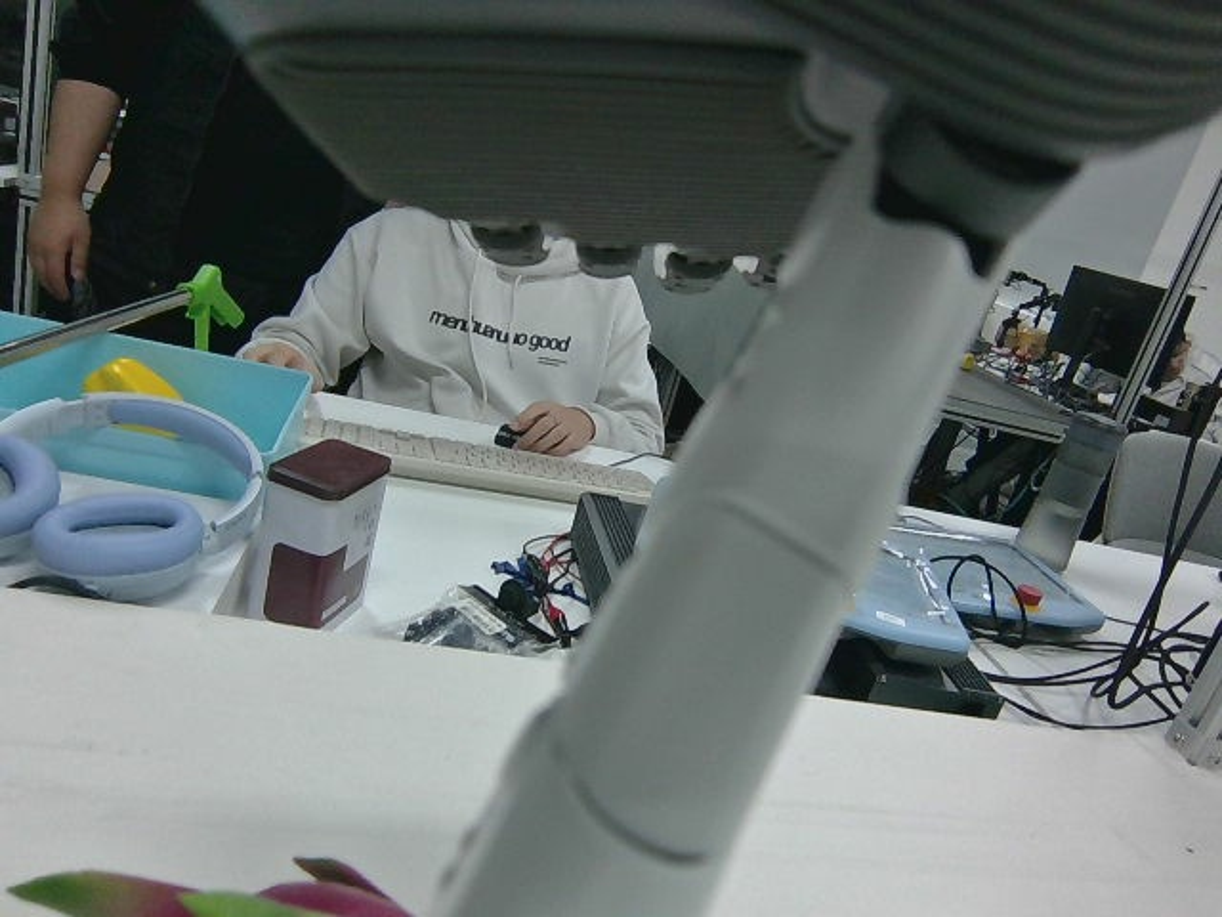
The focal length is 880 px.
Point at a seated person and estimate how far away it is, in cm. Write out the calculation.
Location: (476, 325)
Endpoints: (318, 272), (650, 369)
Size in pixels = sqrt((650 - 318)**2 + (369 - 272)**2) = 346 px
Real size ~ 55.8 cm
Distance from the camera = focal length * real size / size in pixels = 880 * 55.8 / 346 = 141.9 cm
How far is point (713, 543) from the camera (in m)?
0.086
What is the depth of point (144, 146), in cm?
131.3
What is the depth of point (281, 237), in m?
1.423
